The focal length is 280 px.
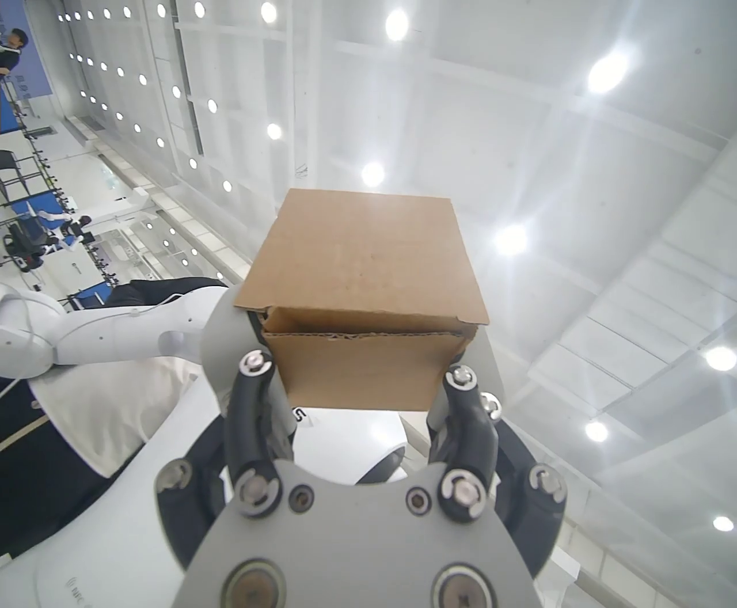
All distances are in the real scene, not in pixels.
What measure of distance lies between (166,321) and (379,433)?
0.384m

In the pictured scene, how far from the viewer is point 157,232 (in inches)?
254.95

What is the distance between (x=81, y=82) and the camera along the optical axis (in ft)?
18.779

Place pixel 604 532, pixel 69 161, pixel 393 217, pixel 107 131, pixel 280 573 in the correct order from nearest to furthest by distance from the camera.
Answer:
1. pixel 280 573
2. pixel 393 217
3. pixel 604 532
4. pixel 69 161
5. pixel 107 131

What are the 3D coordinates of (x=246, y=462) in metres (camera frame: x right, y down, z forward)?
(-0.028, 0.038, 0.067)

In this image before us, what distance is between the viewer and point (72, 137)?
570.8 centimetres

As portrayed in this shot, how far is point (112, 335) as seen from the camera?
420 mm

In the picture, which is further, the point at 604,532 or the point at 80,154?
the point at 80,154

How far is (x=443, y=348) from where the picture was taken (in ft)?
0.323

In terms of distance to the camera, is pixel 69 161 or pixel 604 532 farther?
pixel 69 161

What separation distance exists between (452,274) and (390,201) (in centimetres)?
5.2

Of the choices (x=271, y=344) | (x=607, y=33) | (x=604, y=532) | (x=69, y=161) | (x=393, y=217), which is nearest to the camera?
(x=271, y=344)

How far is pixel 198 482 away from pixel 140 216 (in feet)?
27.686

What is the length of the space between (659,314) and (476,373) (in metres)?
3.084

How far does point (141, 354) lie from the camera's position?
45.0 cm

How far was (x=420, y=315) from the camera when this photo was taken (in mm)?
90

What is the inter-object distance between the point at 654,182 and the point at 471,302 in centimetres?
279.2

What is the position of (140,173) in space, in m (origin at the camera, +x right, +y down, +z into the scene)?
(-5.285, -3.252, 6.323)

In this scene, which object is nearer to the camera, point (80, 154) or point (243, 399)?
point (243, 399)

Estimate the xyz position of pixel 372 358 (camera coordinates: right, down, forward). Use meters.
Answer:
(0.005, 0.019, 0.104)

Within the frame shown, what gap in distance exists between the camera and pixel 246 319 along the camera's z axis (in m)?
0.093

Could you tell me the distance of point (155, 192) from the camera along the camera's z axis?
626.0cm

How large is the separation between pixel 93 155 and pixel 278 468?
9.395 m
